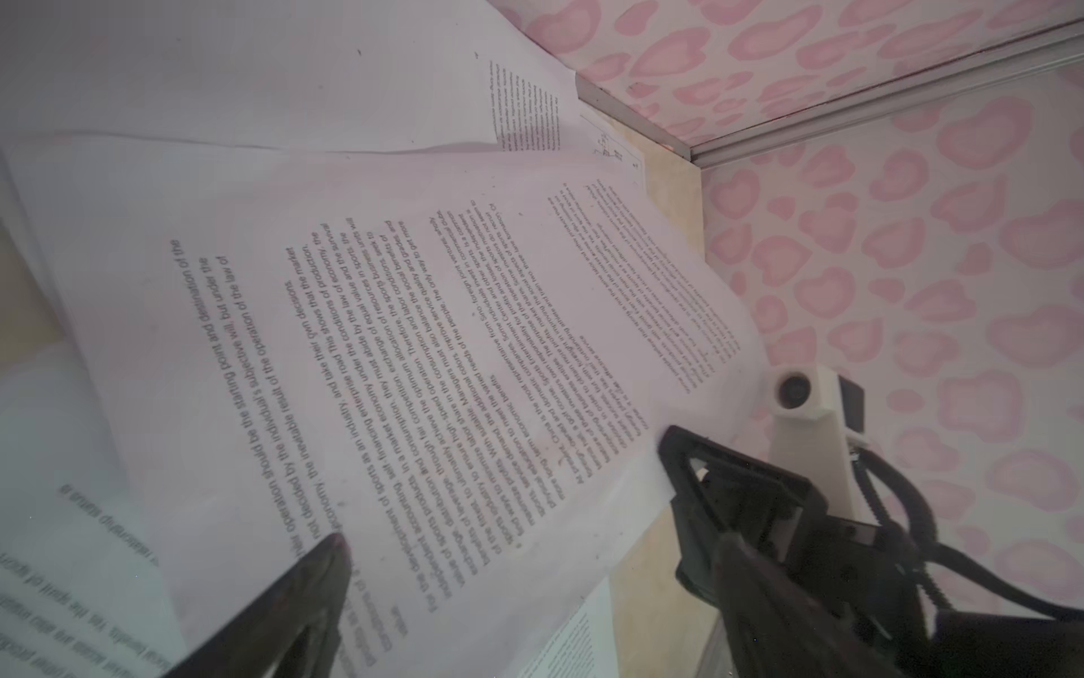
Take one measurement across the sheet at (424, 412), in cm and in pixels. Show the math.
True size ≈ 27.2 cm
Edges: (103, 402), (739, 423)
Size in the image = √((739 − 103)² + (423 − 402)²) = 636 px
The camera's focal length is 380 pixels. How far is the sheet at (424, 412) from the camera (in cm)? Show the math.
Depth = focal length × true size ÷ size in the image = 380 × 27.2 ÷ 636 = 16.3 cm
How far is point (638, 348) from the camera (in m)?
0.208
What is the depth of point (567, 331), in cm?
19.9
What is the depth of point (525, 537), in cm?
15.2
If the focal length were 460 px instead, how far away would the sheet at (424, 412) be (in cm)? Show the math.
Depth = focal length × true size ÷ size in the image = 460 × 27.2 ÷ 636 = 19.7 cm
